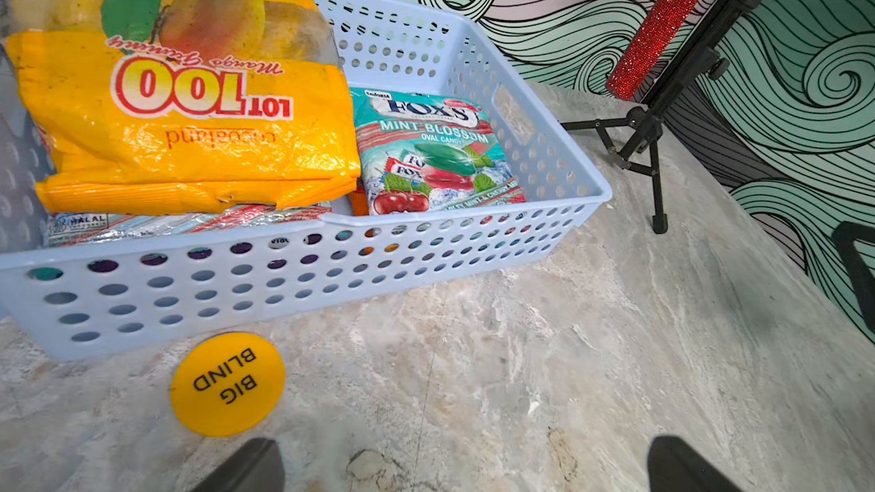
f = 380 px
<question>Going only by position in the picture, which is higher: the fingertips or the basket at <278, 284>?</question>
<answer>The basket at <278, 284>.</answer>
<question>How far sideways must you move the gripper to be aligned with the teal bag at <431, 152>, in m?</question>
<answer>Left 0.025 m.</answer>
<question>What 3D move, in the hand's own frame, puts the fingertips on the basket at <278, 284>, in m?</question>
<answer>Left 0.096 m; down 0.021 m; forward 0.104 m.</answer>
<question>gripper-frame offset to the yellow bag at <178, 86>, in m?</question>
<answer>Left 0.130 m; up 0.067 m; forward 0.123 m.</answer>
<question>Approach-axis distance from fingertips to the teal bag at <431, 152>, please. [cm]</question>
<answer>About 23.6 cm.</answer>
